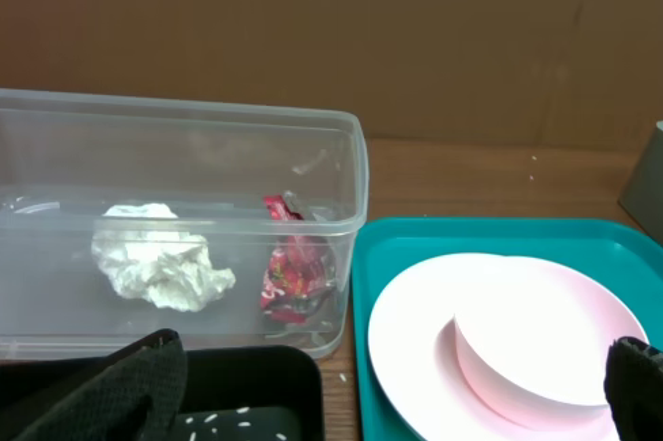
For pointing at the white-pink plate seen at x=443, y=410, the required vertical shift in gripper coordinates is down.
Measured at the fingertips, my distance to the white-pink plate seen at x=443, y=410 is 186 mm.
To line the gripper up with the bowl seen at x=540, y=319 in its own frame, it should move 103 mm to the right and 146 mm down.
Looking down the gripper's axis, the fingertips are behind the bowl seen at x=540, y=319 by 177 mm.
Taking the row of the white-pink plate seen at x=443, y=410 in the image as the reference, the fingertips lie above it.
